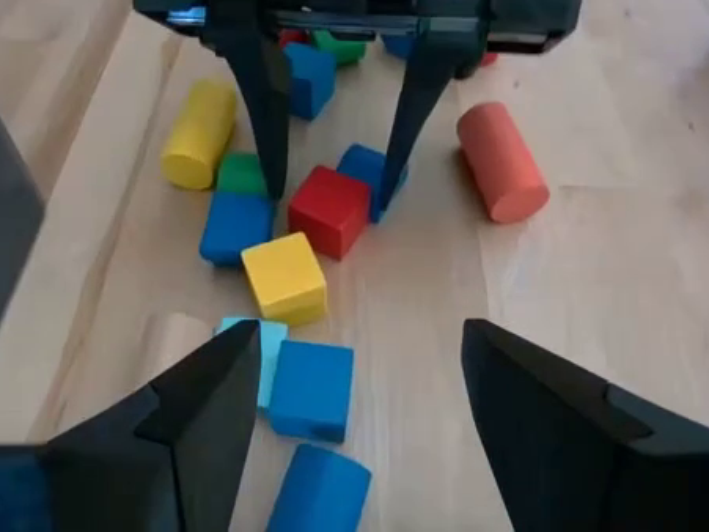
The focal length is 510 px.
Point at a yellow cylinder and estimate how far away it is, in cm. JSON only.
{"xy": [195, 131], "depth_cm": 27.0}
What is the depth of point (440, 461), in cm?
20.3
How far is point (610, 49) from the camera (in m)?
0.337
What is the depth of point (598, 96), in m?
0.313
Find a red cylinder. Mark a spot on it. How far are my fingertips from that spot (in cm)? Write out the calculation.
Where the fingertips would meet: pixel (364, 337), depth ≈ 10.9 cm
Red cylinder: pixel (499, 164), depth ≈ 25.2 cm
Ahead = object depth - fingertip depth = 25.2 - 10.9 = 14.3 cm
Right of the fingertips ≈ 8.1 cm
Down from the fingertips ≈ -6.1 cm
Total distance = √(ahead² + right² + down²) = √(14.3² + 8.1² + (-6.1)²) = 17.5 cm
